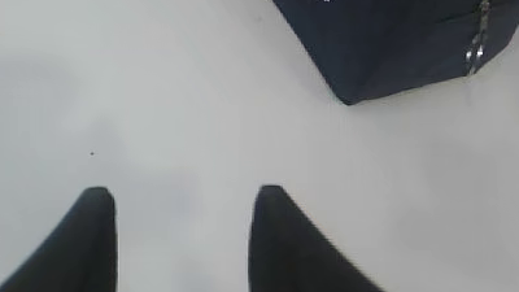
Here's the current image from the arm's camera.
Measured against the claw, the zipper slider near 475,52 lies right.
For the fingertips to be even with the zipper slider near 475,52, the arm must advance 23.5cm.
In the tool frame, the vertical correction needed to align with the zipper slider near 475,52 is 4.9cm down.
